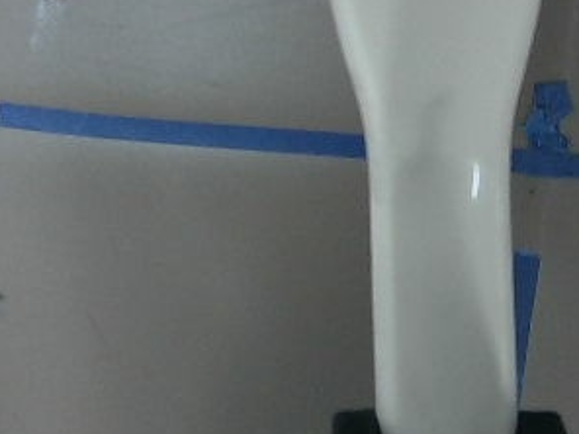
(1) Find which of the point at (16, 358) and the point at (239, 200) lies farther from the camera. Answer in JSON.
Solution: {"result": "point at (16, 358)"}
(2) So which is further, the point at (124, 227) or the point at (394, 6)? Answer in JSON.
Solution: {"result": "point at (124, 227)"}
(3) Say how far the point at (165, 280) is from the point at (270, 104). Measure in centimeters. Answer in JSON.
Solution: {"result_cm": 9.0}
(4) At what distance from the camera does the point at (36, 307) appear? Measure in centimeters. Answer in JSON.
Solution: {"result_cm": 39.3}
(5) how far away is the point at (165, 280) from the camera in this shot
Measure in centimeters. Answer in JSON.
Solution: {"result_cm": 37.3}
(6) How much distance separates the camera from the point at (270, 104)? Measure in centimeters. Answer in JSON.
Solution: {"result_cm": 32.8}
